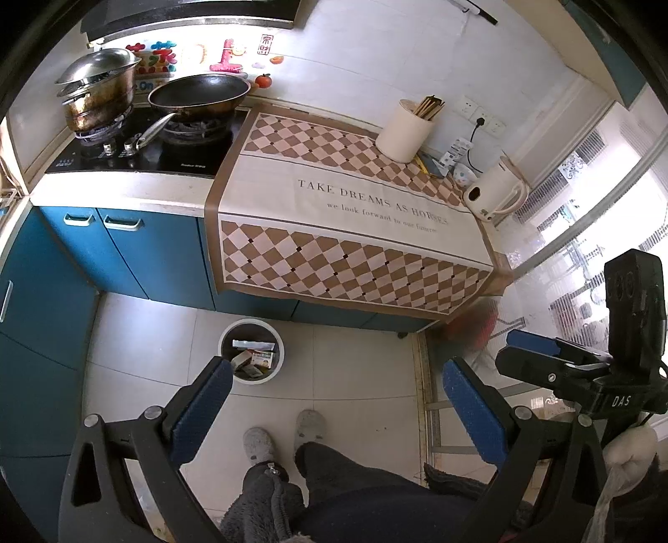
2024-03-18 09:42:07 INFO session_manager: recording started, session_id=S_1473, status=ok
> I want to know how far the pale floor tiles located at x=354, y=367 is from the checked cloth located at x=354, y=217. Roughly is fine. Answer in a sentence.
distance from the pale floor tiles located at x=354, y=367 to the checked cloth located at x=354, y=217 is roughly 0.89 m
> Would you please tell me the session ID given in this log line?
S_1473
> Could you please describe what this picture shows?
A gripper's dark jaws with blue pads reach into a kitchen with a cooker, a covered worktop and a window, while a person in grey slippers stands on the tiled floor.
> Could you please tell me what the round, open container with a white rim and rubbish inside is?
It is a waste bin.
> Give the depth of the pale floor tiles located at x=354, y=367 relative to the camera. Roughly is fine. Answer in a sentence.
The camera sees the pale floor tiles located at x=354, y=367 at a depth of 1.27 m.
